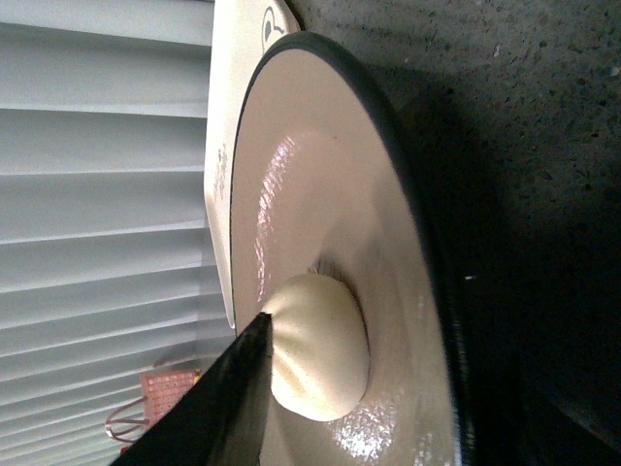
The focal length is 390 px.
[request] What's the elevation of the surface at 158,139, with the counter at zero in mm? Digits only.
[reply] 71
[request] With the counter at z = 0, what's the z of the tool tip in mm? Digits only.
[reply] 54
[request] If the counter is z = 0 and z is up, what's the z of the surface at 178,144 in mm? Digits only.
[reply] 41
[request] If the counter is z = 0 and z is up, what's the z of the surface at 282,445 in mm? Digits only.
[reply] 41
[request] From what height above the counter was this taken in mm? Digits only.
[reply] 98
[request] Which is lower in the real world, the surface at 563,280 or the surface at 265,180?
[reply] surface at 563,280
